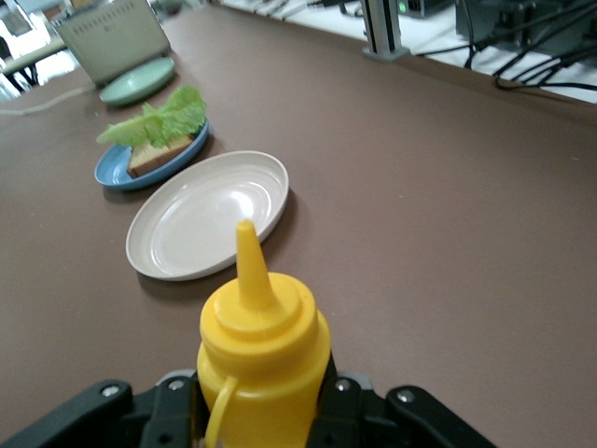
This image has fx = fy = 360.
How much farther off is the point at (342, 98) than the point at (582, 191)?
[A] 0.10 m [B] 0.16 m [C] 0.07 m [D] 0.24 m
[D] 0.24 m
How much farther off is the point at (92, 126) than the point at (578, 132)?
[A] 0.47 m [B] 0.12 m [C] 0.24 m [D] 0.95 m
[A] 0.47 m
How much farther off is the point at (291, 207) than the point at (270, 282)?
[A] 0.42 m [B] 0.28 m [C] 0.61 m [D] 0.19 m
[B] 0.28 m
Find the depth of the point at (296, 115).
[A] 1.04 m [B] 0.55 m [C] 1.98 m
[B] 0.55 m
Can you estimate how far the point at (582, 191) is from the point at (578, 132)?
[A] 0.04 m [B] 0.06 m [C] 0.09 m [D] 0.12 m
[C] 0.09 m
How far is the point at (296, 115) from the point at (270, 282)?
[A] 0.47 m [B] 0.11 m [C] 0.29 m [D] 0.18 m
[A] 0.47 m
